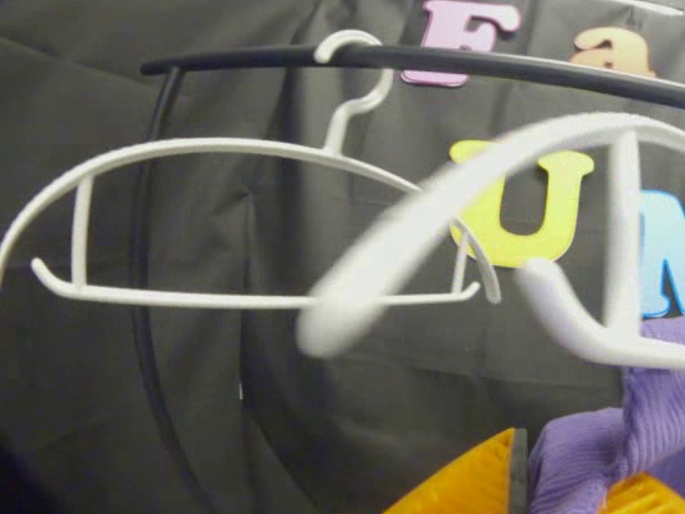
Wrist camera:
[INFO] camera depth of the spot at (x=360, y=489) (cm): 96.3
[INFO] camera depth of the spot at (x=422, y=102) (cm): 101.1
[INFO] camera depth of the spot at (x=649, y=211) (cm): 72.6
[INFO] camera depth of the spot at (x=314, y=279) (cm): 104.6
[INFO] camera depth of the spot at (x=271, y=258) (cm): 110.0
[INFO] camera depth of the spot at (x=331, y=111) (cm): 109.3
